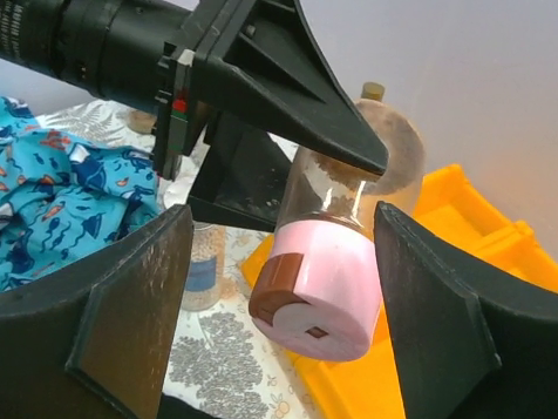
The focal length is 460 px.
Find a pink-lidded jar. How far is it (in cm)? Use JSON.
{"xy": [315, 302], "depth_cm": 15.3}
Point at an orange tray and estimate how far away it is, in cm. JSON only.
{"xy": [358, 393], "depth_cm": 44.6}
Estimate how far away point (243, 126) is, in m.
0.266
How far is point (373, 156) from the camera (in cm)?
18.6
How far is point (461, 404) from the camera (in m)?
0.074
